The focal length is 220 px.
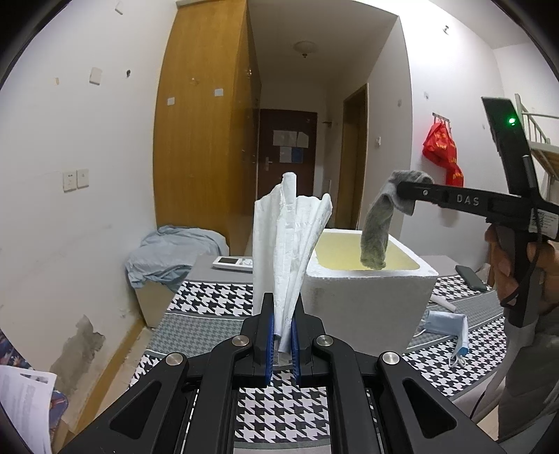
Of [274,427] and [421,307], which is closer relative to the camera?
[274,427]

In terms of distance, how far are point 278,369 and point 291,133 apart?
396.4cm

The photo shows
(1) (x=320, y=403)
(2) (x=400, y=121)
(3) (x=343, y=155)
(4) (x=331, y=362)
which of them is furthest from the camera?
(3) (x=343, y=155)

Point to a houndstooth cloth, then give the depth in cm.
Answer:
(217, 297), 44.0 cm

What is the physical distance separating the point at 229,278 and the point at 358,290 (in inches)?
14.46

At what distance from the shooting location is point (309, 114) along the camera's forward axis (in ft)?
11.298

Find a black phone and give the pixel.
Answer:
(470, 278)

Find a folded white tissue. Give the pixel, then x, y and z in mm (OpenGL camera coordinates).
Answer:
(292, 241), at (6, 1, -124)

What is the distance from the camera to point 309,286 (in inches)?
8.76

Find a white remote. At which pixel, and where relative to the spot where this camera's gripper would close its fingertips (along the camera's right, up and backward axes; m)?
[232,263], offset (-0.128, -0.019, -0.431)

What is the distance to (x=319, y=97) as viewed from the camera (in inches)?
130.65

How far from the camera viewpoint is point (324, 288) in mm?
220

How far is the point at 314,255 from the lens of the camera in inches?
10.58

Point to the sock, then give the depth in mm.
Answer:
[379,224], 233 mm

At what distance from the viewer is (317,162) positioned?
3.779m

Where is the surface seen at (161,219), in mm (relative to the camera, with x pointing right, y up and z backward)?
(-921, 181, -1464)

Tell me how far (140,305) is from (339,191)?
107.53 inches

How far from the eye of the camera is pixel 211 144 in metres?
1.296

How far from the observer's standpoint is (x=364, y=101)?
6.492ft

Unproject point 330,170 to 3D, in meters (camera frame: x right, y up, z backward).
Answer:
(0.805, 1.185, -3.304)

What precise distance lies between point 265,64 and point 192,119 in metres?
2.148

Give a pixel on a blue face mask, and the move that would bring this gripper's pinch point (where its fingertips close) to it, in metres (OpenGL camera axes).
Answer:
(447, 323), offset (0.328, -0.124, -0.177)

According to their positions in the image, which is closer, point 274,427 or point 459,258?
point 274,427
